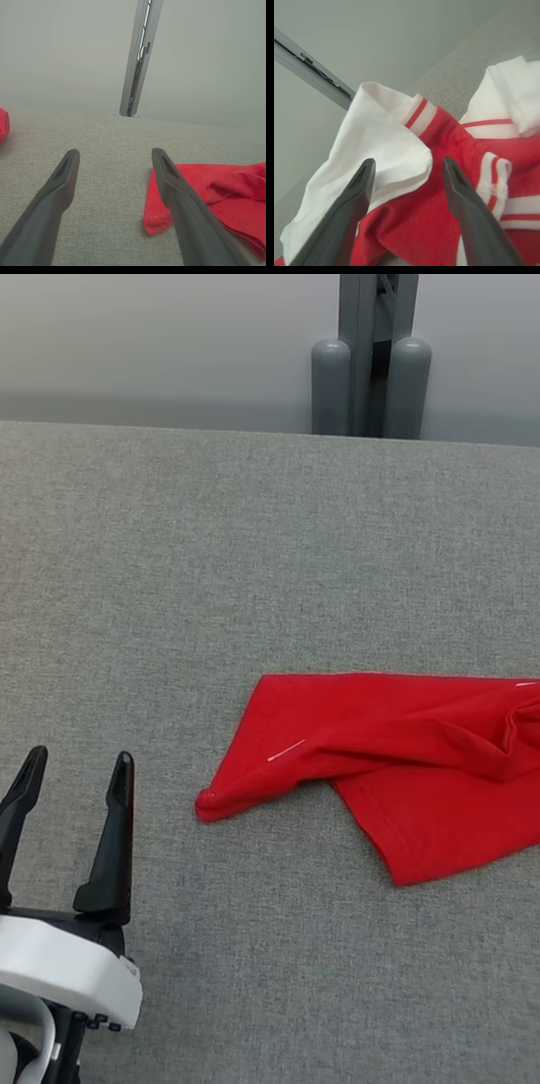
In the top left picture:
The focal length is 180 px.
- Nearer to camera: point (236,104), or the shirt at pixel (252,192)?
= shirt at pixel (252,192)
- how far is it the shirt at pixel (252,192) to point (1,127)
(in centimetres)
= 31.6
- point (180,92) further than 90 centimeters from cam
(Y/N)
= N
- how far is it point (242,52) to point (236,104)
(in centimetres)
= 19.0
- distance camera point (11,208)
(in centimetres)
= 16.6
